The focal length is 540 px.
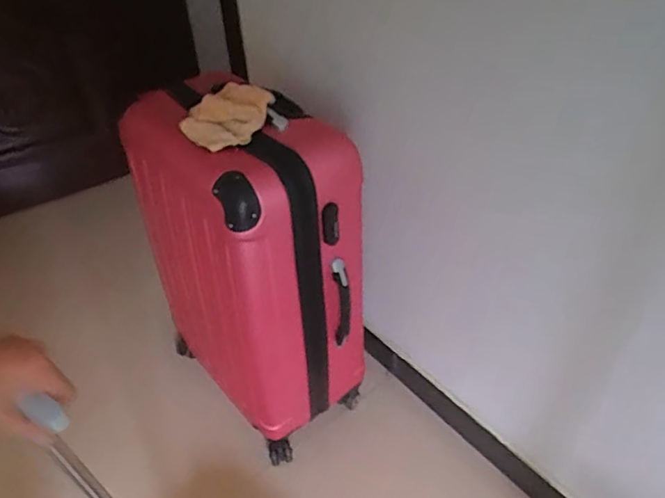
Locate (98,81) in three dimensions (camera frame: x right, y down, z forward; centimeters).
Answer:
(-77.5, -55.5, 179.7)

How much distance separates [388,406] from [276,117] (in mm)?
768

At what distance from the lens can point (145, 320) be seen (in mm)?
2185

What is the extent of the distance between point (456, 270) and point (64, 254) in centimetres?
176.2

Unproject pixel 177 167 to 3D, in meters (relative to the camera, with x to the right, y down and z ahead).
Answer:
(-0.258, -0.137, 0.907)

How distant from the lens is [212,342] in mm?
1117

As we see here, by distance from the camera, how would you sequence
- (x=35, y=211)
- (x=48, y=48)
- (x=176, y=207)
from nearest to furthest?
(x=176, y=207) < (x=48, y=48) < (x=35, y=211)

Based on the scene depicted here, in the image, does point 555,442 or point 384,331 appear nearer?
point 555,442

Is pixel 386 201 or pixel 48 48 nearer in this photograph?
pixel 386 201

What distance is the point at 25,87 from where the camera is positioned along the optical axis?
1.855 m

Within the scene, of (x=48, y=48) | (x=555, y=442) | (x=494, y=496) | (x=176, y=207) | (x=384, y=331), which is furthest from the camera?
(x=48, y=48)

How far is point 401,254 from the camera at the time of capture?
112.8 cm

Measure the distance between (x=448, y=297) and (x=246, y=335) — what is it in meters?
0.417

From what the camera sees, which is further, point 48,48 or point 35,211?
point 35,211

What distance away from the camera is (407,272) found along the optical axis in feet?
3.783

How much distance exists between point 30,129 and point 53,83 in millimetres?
211

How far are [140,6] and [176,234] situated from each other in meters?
0.958

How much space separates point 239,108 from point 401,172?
0.282 m

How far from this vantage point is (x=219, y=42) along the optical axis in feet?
4.617

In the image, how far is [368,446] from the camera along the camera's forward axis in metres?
1.294

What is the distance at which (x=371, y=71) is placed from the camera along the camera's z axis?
777mm

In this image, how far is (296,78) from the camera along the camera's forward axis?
3.669 feet

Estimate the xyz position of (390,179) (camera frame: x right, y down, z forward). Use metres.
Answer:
(0.101, -0.122, 0.949)
